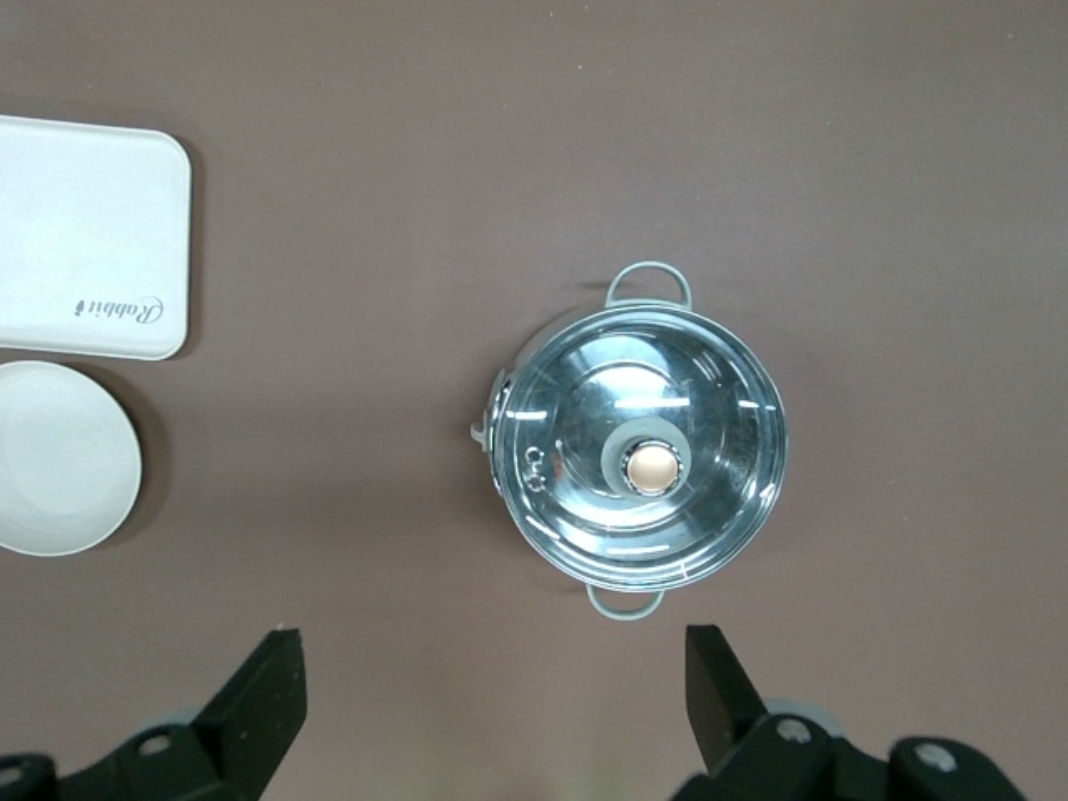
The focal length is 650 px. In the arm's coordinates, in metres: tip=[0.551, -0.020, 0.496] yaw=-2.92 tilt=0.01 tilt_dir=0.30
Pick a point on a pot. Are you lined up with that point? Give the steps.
Pot: at (643, 443)
Going straight down, the gripper lands at: (527, 416)
Offset right in the image: about 0.088 m
Offset up in the image: about -0.010 m
Image right, in the arm's axes = (cos(yaw), sin(yaw)) = (cos(-2.92), sin(-2.92)) = (-0.976, -0.220)
Image up, in the arm's axes = (-sin(yaw), cos(yaw)) = (0.220, -0.976)
Move = offset right * image right + offset up * image up = 0.088 * (-0.976, -0.220) + (-0.010) * (0.220, -0.976) = (-0.088, -0.010) m
Target = tip + move = (0.551, -0.020) + (-0.088, -0.010) = (0.463, -0.030) m
Distance to move = sqrt((-0.088)^2 + (-0.010)^2) = 0.089 m
Lined up (within 0.02 m)? 0.089 >= 0.02, so no
